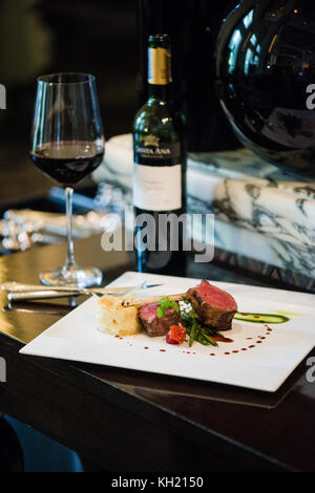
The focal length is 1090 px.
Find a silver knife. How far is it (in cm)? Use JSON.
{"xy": [64, 291], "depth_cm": 123.8}
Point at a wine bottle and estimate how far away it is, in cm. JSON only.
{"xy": [159, 169], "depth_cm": 127.4}
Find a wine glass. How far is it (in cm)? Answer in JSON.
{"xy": [68, 151], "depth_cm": 127.2}
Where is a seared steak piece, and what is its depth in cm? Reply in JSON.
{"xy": [212, 305], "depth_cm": 109.3}
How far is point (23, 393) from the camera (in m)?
1.15
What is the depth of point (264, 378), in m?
1.01
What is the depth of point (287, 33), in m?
1.20
